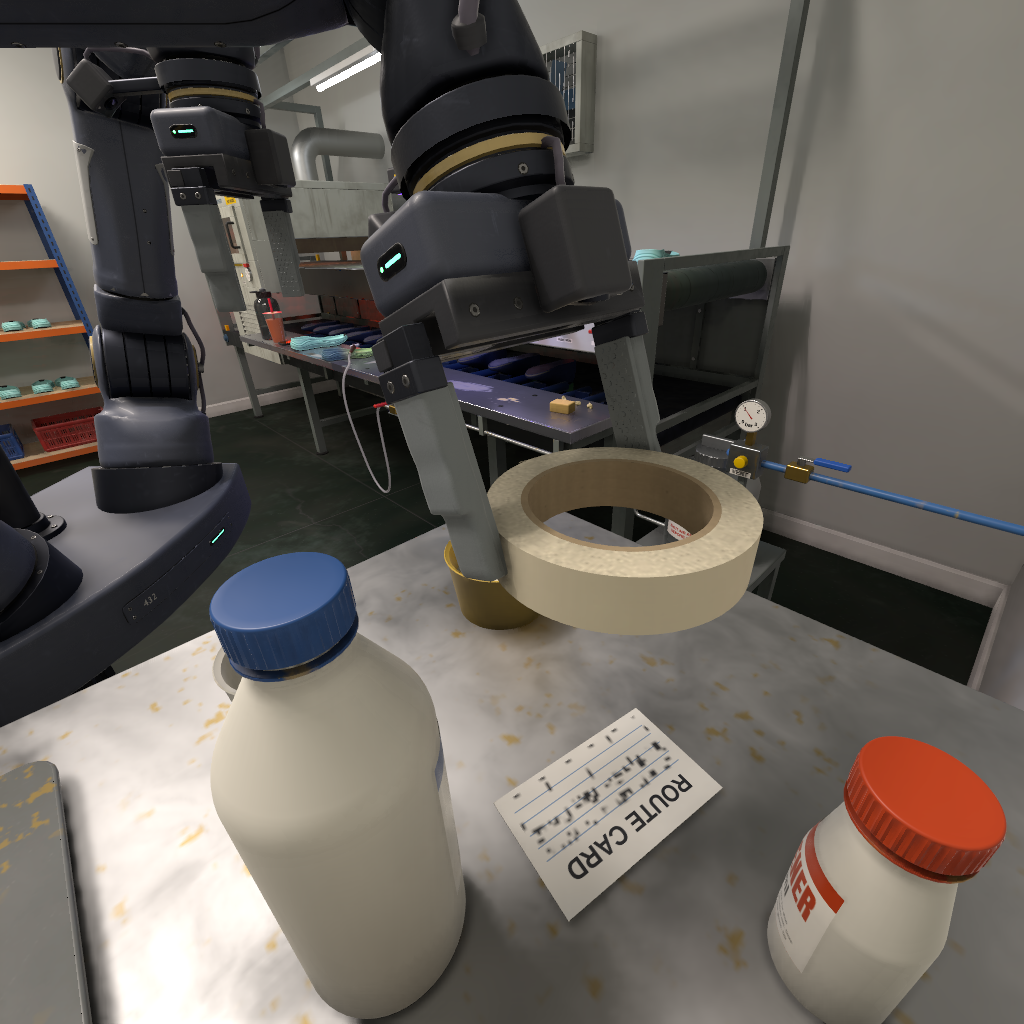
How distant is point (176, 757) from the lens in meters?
0.357

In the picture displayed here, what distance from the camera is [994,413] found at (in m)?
1.594

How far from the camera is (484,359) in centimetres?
199.6

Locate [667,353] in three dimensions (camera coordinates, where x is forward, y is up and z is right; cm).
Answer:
(208.6, 66.7, 65.4)

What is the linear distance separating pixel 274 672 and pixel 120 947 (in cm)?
24.6

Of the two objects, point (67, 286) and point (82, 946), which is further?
point (67, 286)

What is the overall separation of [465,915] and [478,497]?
23.8 cm

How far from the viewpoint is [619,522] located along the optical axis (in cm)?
156.7

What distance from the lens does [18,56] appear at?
114.54 inches

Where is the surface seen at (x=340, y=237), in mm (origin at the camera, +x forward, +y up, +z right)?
(3035, 1680, -1050)

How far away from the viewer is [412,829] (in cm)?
18.5

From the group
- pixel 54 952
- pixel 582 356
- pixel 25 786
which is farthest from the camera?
pixel 582 356

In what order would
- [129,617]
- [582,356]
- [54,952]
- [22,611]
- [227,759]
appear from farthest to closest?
[582,356] > [129,617] > [22,611] > [54,952] > [227,759]

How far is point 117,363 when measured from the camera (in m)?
0.656

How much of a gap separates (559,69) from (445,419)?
2776mm

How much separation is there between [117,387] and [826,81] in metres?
2.185

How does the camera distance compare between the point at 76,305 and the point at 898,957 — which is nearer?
the point at 898,957

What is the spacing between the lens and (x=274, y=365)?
14.489 ft

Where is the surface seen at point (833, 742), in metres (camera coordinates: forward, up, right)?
(0.347, -0.161, 0.225)

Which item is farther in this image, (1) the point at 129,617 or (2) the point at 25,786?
(1) the point at 129,617

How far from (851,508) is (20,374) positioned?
16.269 ft

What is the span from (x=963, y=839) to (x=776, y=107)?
2072mm

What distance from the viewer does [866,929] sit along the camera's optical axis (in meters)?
0.189
